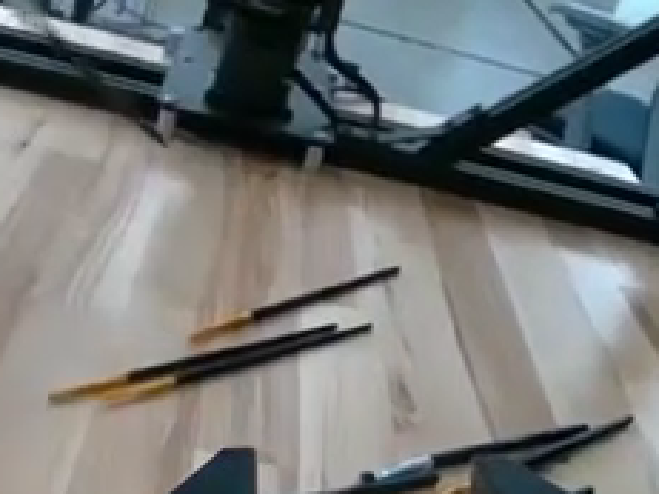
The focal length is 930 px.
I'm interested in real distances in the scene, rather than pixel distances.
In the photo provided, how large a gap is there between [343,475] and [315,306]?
0.464 feet

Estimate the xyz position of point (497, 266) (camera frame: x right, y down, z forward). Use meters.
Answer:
(0.111, 0.014, 0.625)

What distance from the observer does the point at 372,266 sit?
1.887 feet

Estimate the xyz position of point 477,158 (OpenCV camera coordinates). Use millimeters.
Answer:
(117, -69, 758)

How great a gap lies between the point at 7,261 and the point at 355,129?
32.2cm

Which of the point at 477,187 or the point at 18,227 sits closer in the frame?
the point at 18,227

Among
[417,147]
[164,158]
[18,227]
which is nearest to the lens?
[18,227]

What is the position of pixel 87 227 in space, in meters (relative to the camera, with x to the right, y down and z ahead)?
(-0.139, -0.011, 0.524)

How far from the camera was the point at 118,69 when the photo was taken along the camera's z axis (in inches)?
28.99

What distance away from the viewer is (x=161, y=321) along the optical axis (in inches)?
18.03

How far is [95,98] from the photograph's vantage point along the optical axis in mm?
699

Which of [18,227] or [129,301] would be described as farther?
[18,227]

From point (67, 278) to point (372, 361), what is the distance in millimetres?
163

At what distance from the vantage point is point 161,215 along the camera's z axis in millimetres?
561

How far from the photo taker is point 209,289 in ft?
1.63

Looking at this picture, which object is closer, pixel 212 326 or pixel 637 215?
pixel 212 326

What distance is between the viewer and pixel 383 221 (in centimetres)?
64.5

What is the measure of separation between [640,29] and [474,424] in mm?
363

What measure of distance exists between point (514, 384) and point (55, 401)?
24.3cm

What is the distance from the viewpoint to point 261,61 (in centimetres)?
67.8

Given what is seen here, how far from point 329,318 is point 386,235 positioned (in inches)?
5.22

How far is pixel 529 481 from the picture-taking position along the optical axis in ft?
0.32

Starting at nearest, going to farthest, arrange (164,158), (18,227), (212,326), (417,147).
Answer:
(212,326) < (18,227) < (164,158) < (417,147)
